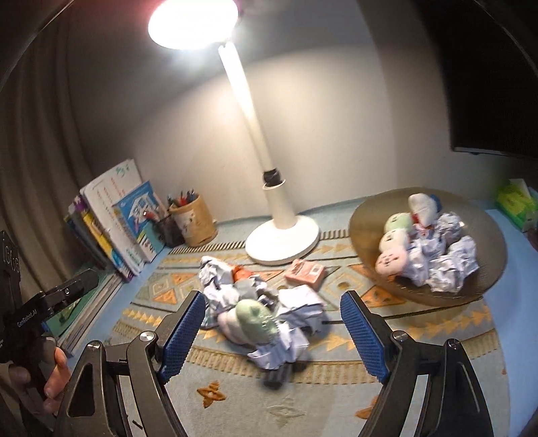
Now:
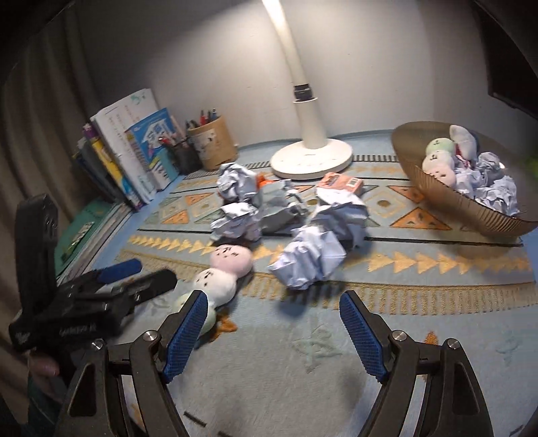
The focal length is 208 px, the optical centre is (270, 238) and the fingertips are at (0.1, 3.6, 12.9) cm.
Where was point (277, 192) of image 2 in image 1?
[248, 288]
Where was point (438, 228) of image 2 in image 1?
[392, 304]
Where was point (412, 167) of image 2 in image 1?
[366, 254]
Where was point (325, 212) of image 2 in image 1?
[286, 313]
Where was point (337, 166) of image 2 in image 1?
[304, 250]
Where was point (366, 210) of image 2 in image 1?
[321, 306]
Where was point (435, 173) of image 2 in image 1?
[389, 256]
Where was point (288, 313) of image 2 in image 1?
[263, 387]
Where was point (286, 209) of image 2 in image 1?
[257, 302]
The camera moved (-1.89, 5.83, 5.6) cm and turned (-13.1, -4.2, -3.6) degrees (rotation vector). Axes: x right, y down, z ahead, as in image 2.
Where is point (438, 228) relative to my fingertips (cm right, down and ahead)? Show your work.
In image 1: (392, 304)
Lens distortion: too large to triangulate
Depth ~ 18.9 cm
Right of the camera ~ 20.2 cm
Down from the camera ~ -1.2 cm
From the fingertips = (right, down, depth) - fingertips = (20.2, -1.2, 18.9) - (0.1, 3.6, 12.9) = (20.1, -4.8, 6.0) cm
Is that point where the fingertips would close? no
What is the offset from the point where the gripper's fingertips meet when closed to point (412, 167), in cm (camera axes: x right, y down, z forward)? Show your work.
In image 1: (366, 254)
Lens distortion: too large to triangulate
Depth ~ 17.4 cm
Right of the camera ~ 15.1 cm
Down from the camera ~ -7.6 cm
From the fingertips = (right, down, depth) - fingertips = (15.1, -7.6, 17.4) - (0.1, 3.6, 12.9) = (15.0, -11.2, 4.5) cm
Is that point where the fingertips would close? no
